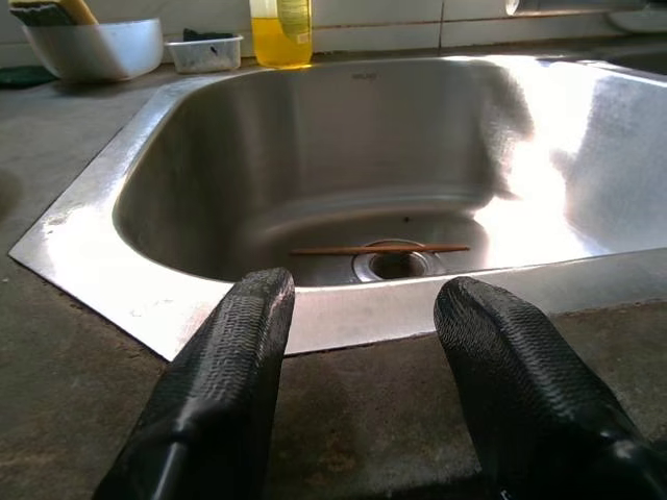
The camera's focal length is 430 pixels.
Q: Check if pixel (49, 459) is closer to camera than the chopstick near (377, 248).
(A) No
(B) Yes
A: B
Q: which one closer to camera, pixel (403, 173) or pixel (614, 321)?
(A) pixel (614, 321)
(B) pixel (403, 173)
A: A
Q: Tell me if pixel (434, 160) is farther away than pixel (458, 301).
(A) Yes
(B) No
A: A
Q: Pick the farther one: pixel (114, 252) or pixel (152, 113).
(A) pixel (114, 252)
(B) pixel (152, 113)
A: B
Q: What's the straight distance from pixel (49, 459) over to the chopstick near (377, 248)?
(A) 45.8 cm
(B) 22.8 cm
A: A
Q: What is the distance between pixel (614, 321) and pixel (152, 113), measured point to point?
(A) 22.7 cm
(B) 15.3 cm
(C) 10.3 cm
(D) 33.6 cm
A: D
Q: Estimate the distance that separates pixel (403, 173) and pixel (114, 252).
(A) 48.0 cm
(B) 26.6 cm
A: A
